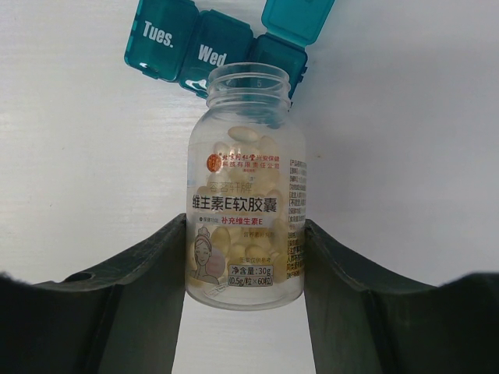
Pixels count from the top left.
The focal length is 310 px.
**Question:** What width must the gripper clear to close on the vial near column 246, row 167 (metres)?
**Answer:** 0.047 m

